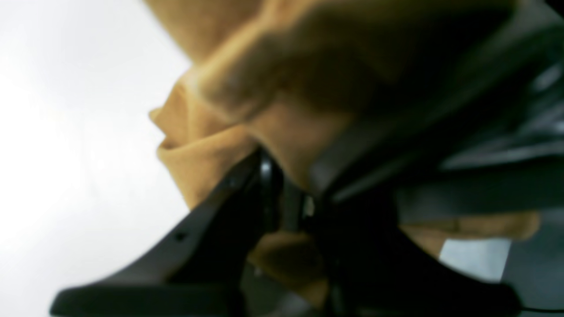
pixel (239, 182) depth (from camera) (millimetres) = 88
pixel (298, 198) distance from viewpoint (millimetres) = 98
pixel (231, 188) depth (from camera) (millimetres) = 85
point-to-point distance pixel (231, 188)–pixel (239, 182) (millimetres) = 4
